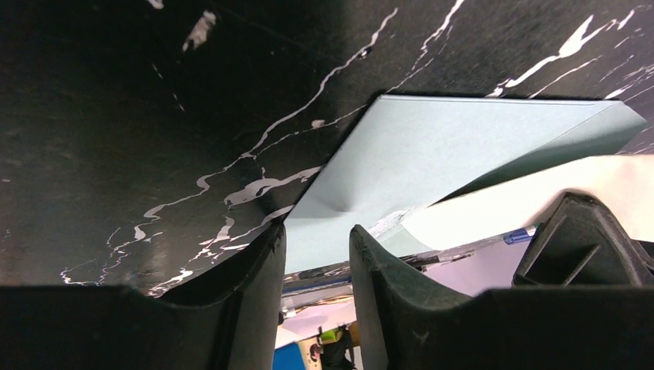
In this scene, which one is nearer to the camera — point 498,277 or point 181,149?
point 181,149

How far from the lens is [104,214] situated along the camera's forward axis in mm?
94

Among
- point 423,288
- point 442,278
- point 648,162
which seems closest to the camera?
point 423,288

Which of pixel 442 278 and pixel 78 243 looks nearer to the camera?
pixel 78 243

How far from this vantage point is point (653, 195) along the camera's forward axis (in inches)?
5.65

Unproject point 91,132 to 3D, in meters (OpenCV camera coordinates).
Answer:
(-0.043, -0.010, 0.062)

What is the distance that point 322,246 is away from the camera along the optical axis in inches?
8.37

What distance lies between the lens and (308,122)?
7.9 cm

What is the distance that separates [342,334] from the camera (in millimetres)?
3199

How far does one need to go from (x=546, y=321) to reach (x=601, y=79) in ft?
0.352

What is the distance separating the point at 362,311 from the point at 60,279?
125 mm

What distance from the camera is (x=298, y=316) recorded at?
955mm

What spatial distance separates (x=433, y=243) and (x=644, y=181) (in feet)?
0.344

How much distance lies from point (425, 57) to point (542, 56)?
1.39 inches

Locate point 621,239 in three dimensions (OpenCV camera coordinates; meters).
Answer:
(0.153, 0.026, 0.167)

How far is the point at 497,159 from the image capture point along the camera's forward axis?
0.475 ft

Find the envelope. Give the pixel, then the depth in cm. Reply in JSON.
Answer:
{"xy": [432, 147], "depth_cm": 11.4}

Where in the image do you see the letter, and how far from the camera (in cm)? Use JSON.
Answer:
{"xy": [524, 200], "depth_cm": 17.7}

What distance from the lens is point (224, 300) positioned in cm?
6.6
